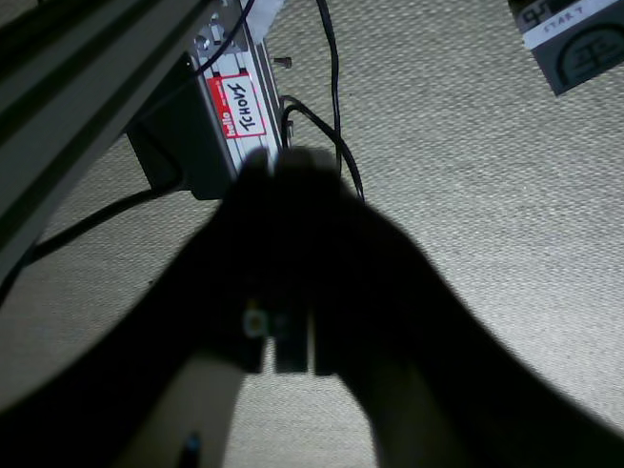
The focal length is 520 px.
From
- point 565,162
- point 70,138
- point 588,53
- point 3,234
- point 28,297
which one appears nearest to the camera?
point 3,234

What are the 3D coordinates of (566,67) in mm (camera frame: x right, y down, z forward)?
(257, -169, 527)

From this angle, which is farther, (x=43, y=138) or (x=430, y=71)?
(x=430, y=71)

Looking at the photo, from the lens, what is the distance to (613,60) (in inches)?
20.53

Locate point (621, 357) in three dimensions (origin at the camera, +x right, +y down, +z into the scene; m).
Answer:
(0.491, 0.196, 0.845)

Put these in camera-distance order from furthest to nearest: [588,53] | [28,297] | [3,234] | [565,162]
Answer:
[28,297], [565,162], [588,53], [3,234]

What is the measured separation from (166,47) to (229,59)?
20.2cm

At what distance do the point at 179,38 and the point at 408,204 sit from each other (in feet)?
1.354

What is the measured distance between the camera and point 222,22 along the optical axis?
475 mm

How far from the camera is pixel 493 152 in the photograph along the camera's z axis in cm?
63.7

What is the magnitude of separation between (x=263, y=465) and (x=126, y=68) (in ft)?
3.686

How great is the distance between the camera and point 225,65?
54.8cm

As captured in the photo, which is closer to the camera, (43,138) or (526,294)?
(43,138)

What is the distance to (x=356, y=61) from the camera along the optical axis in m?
0.581

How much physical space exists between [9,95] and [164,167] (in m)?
0.433

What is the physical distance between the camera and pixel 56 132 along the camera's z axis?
23.7 centimetres

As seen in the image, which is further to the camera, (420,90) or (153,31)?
(420,90)

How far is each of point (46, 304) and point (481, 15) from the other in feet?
2.885

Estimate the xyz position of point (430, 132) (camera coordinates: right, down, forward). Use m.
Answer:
(0.141, -0.122, 0.628)

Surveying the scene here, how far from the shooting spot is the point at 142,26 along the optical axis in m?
0.316

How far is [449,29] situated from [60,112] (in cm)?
43.7

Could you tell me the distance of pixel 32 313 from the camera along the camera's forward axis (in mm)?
994

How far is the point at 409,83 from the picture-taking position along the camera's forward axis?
591 mm
